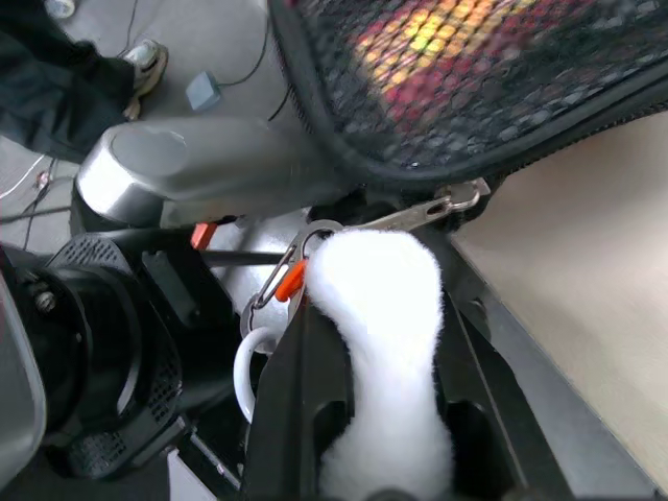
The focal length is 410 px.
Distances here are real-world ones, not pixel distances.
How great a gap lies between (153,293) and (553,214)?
0.601 feet

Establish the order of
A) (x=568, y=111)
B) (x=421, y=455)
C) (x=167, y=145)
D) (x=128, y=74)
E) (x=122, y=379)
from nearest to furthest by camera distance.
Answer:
1. (x=421, y=455)
2. (x=568, y=111)
3. (x=122, y=379)
4. (x=167, y=145)
5. (x=128, y=74)

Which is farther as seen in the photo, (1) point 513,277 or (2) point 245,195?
(2) point 245,195

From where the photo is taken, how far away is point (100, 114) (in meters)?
0.904

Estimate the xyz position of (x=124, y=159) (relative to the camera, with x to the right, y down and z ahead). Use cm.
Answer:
(-14.2, -6.4, 28.4)

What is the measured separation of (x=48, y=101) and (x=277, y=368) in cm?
100.9

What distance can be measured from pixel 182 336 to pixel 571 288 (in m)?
0.167

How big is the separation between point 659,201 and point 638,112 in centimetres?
3.1

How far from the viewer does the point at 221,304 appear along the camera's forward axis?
0.238m

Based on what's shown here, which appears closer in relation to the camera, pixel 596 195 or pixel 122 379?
pixel 596 195

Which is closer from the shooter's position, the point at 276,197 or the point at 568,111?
the point at 568,111

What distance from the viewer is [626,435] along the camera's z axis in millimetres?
121

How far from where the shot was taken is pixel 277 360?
67 mm

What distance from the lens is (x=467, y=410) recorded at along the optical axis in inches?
2.39

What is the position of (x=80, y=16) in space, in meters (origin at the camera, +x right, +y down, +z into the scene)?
(-0.696, -0.659, 1.141)

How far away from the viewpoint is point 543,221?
0.427ft

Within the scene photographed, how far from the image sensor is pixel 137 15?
108.9 cm

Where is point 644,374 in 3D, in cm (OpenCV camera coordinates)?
(9.3, 3.7, 12.0)

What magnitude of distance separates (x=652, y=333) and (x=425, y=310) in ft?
0.315

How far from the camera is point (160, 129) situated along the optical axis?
30.8 centimetres

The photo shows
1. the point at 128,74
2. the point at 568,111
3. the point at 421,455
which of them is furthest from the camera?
the point at 128,74

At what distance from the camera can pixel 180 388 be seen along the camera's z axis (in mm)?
188

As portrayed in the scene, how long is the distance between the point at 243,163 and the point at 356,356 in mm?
301
